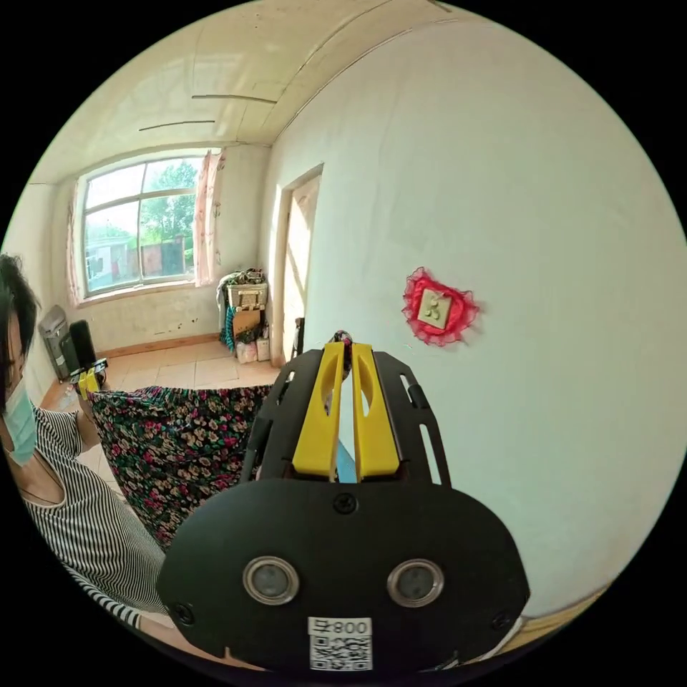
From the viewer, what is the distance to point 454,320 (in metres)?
0.553

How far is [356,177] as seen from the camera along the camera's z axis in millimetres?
834

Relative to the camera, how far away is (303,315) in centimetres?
167.9

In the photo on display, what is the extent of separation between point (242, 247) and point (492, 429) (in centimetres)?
339.1

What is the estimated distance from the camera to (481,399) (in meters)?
0.502

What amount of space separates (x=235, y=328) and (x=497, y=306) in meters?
2.823

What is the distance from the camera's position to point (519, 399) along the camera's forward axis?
0.404 metres

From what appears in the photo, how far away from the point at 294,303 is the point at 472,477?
6.145ft

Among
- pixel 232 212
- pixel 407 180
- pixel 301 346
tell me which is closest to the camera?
pixel 407 180

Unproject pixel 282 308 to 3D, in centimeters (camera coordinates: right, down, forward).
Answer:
(-77.0, -49.7, 234.1)

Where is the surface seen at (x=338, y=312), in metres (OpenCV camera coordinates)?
(-0.044, -0.212, 1.130)

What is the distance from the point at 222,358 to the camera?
103.13 inches

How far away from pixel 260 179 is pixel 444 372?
3476 mm

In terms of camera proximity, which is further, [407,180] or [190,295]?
[190,295]

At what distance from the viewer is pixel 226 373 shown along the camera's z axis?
2343mm

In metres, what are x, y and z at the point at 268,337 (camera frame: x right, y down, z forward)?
(-1.075, -0.171, 2.657)

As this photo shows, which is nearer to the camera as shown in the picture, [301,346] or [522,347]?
[522,347]

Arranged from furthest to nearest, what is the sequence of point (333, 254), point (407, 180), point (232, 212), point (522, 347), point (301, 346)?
point (232, 212), point (301, 346), point (333, 254), point (407, 180), point (522, 347)

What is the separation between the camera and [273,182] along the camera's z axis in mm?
2003

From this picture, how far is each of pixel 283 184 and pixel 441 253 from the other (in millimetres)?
2184

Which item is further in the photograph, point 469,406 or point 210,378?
point 210,378

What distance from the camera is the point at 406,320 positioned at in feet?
2.342

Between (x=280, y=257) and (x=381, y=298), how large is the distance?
1784 millimetres
